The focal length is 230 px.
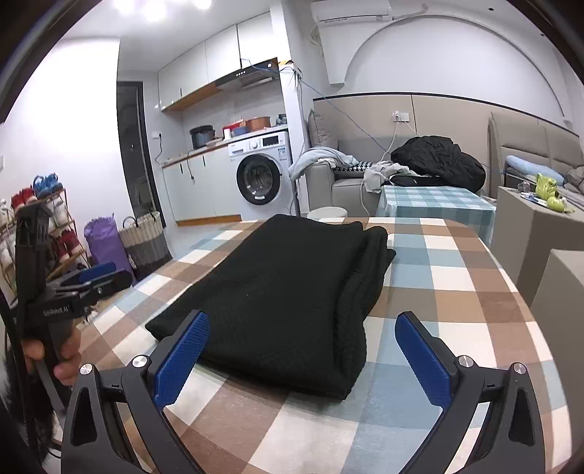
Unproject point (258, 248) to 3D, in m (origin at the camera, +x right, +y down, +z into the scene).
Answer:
(-0.069, -0.002, 0.391)

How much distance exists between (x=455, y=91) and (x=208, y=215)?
12.025 feet

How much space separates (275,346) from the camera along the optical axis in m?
0.18

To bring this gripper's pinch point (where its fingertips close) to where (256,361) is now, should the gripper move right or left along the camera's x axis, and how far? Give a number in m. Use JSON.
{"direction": "left", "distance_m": 0.036}

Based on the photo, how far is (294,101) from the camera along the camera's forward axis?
6.211 ft

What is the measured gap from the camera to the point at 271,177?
223.3 centimetres

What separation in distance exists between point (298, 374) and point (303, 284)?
0.13 metres

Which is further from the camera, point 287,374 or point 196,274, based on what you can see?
point 196,274

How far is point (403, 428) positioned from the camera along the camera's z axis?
0.384 ft

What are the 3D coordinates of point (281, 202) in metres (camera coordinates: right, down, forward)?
(-0.168, -0.510, 2.353)

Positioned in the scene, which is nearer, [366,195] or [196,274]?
[196,274]

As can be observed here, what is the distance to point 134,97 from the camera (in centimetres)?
219.6

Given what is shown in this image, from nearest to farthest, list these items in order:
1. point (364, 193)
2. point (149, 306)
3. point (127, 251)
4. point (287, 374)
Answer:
point (287, 374)
point (149, 306)
point (127, 251)
point (364, 193)

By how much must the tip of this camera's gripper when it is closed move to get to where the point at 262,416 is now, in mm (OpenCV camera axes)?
(-30, 102, 17)

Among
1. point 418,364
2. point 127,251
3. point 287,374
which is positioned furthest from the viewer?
point 127,251

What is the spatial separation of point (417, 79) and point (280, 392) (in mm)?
3100

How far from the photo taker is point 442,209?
88.8 cm

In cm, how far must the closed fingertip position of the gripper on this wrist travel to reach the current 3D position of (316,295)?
11.7

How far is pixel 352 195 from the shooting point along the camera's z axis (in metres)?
1.86

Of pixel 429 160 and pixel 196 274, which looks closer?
pixel 196 274

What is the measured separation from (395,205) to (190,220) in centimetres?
281.2

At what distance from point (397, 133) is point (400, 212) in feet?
5.89

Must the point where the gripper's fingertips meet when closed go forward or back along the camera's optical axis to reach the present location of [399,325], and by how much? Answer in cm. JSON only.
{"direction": "back", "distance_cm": 2.5}

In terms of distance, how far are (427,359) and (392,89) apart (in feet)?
9.64

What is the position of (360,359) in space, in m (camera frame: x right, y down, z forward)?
(0.057, 0.100, 0.180)

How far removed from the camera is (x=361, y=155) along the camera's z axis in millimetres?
2360

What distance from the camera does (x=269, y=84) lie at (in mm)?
2260
